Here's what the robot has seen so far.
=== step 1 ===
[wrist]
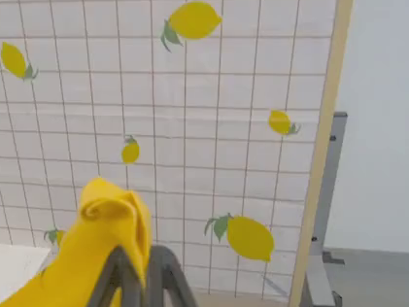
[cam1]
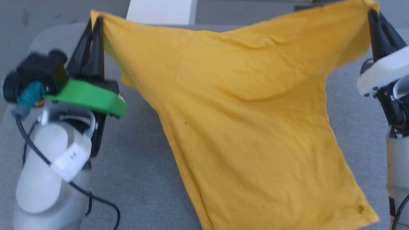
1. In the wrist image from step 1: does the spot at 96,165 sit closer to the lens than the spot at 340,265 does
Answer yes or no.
Yes.
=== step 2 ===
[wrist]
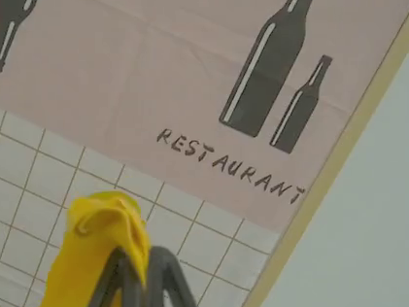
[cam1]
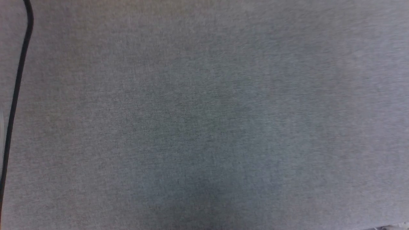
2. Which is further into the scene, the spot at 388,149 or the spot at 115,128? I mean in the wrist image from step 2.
The spot at 388,149 sits farther back.
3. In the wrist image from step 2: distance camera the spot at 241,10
20.2in or so.
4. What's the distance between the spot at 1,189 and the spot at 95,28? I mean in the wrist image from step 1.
Roughly 13.6in.
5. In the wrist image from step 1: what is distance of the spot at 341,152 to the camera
About 37.6in.
